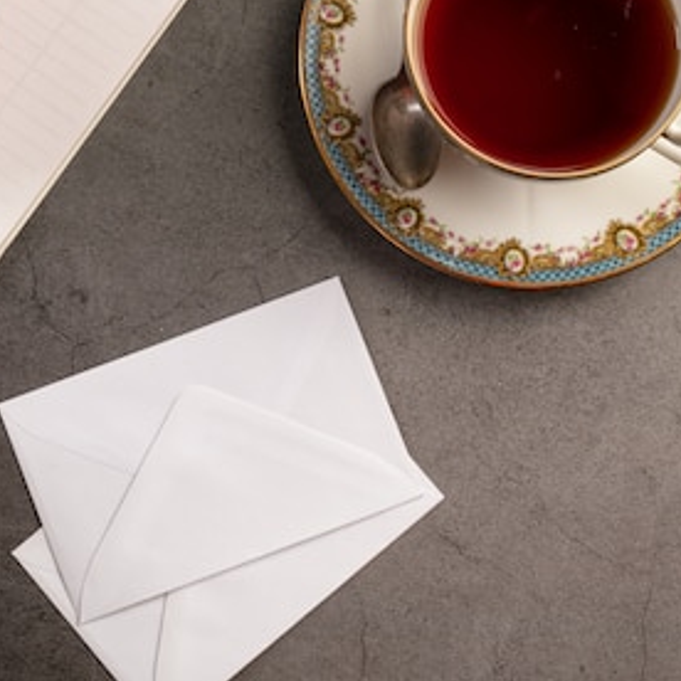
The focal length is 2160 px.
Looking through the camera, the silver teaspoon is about 79.0 cm away.
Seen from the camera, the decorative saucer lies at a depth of 79.6 cm.
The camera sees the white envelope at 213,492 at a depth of 82.2 cm.
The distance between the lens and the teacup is 77.4 cm.
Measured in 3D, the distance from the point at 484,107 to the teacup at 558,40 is 3.6 cm.
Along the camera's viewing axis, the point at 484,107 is 77.5 cm out.
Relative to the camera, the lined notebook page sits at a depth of 82.1 cm.
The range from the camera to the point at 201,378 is 82.8 cm.
